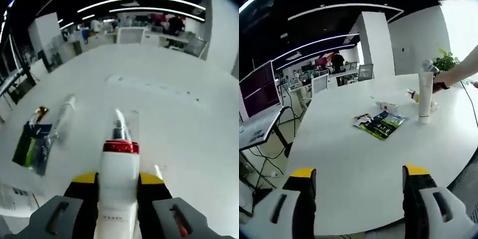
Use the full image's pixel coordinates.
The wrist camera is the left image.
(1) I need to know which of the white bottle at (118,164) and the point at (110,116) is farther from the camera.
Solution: The point at (110,116)
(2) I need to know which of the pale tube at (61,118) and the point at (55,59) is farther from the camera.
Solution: The point at (55,59)
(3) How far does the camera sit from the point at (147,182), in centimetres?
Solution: About 7.9 centimetres
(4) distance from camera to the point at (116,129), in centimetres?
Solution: About 10.1 centimetres
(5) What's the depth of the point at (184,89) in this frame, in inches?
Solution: About 9.8 inches
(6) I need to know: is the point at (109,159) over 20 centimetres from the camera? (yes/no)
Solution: No
